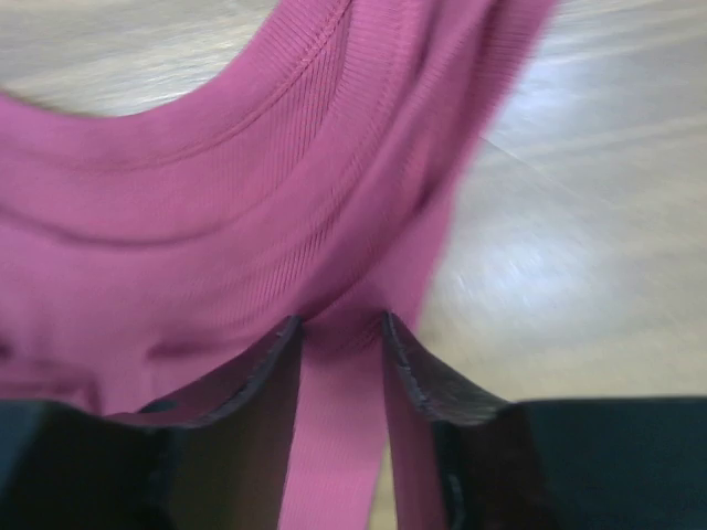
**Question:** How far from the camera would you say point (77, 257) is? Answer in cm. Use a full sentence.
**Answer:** Measured from the camera, point (77, 257) is 15.6 centimeters away.

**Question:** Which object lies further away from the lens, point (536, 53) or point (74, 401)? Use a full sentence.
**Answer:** From the camera's viewpoint, the farther of point (536, 53) and point (74, 401) is point (74, 401).

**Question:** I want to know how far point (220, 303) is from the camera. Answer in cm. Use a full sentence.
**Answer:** In this image, the depth of point (220, 303) is roughly 15.8 centimeters.

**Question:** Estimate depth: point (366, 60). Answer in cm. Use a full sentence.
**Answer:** The z-distance from the camera to point (366, 60) is 12.8 centimeters.

